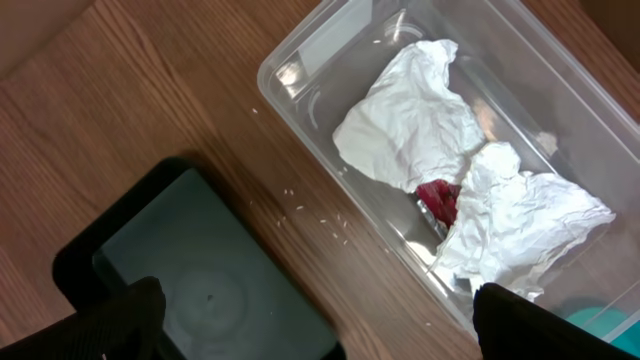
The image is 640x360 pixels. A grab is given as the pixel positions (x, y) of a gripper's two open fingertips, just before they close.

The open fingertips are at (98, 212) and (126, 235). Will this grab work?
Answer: Yes

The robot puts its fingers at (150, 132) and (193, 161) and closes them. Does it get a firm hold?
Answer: No

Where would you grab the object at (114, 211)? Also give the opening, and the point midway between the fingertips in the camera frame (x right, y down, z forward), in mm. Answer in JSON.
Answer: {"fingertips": [[108, 205], [135, 226]], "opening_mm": 39, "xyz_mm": [-220, 38, 354]}

